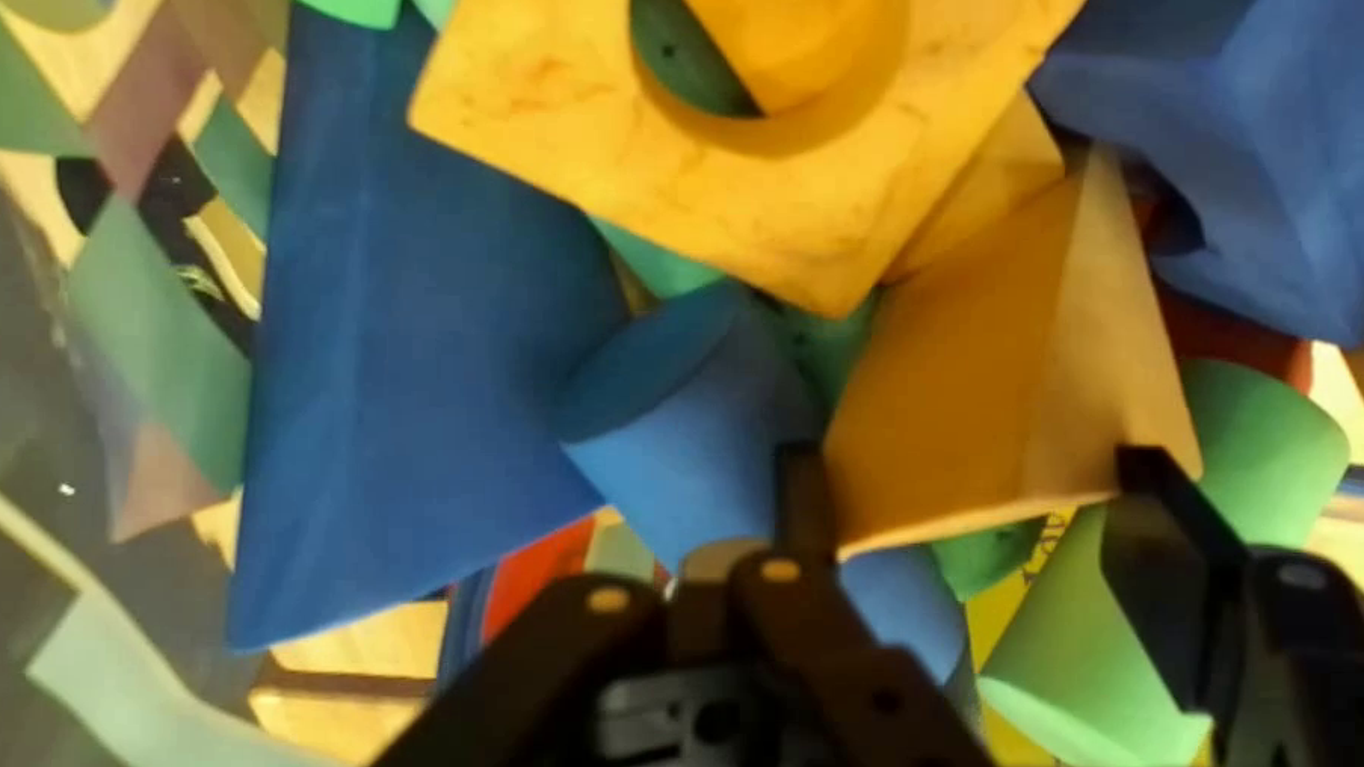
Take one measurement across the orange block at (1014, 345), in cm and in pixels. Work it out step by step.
Actual size ≈ 5.3 cm
Edge pixels: (842, 392), (1158, 306)
Size in pixels = √((1158 - 842)² + (392 - 306)²) = 327 px
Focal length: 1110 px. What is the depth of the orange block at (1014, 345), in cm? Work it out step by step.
Depth = focal length · actual size / size in pixels = 1110 · 5.3 / 327 = 18.0 cm
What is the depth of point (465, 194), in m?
0.180
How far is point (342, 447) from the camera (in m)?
0.169
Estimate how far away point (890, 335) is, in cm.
18.3
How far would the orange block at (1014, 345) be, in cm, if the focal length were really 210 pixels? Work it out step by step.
Depth = focal length · actual size / size in pixels = 210 · 5.3 / 327 = 3.4 cm
